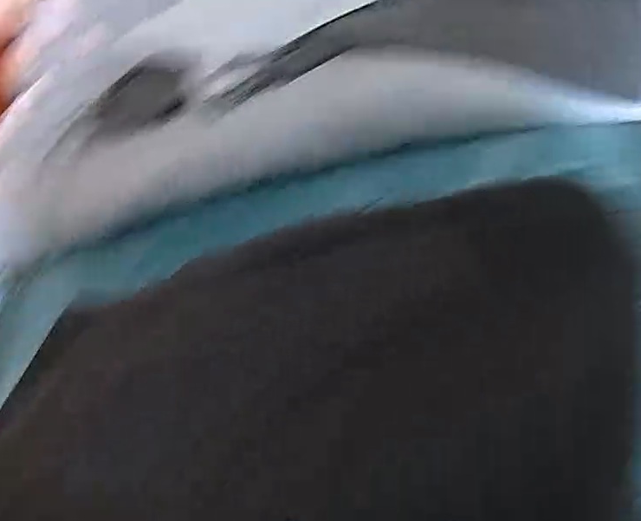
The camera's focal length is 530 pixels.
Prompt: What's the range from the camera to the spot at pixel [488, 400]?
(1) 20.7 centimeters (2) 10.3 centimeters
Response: 1

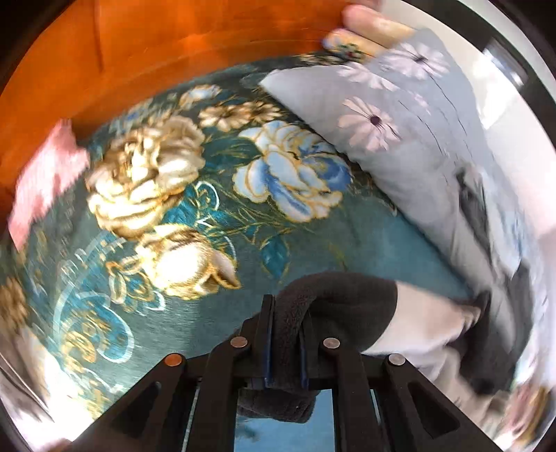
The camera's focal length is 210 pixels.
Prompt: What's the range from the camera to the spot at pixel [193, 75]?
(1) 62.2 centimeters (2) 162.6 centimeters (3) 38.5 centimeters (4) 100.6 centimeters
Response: 3

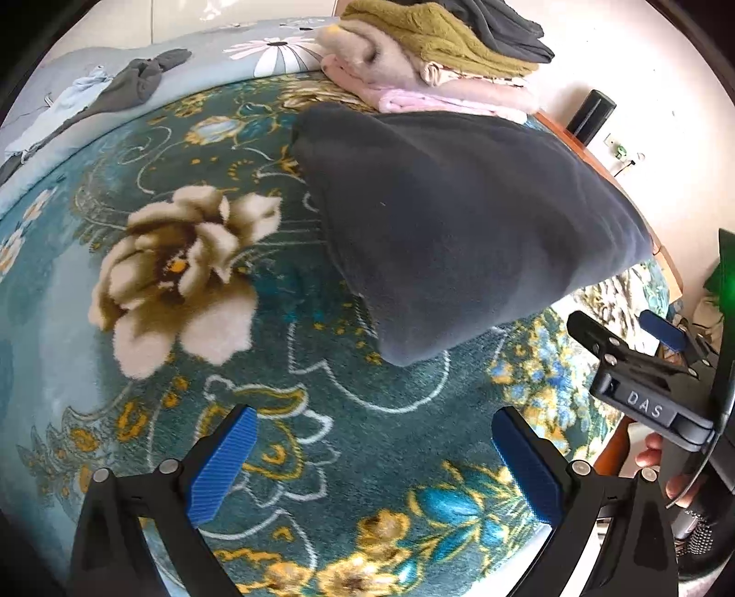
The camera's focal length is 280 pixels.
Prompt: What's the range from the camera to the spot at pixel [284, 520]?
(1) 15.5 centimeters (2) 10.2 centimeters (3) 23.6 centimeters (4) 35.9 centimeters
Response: 2

